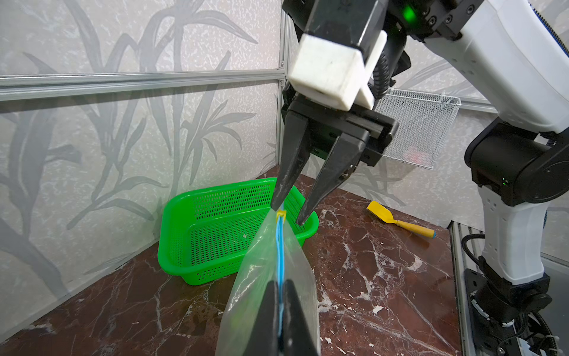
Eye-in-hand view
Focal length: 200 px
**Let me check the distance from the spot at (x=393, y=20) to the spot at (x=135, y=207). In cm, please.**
63.2 cm.

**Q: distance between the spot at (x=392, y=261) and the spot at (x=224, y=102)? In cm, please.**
67.9 cm.

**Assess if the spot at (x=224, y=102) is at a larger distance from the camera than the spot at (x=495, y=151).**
Yes.

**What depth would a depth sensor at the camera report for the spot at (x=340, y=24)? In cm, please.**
9.1 cm.

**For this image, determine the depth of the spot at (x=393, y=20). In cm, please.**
19.2 cm.

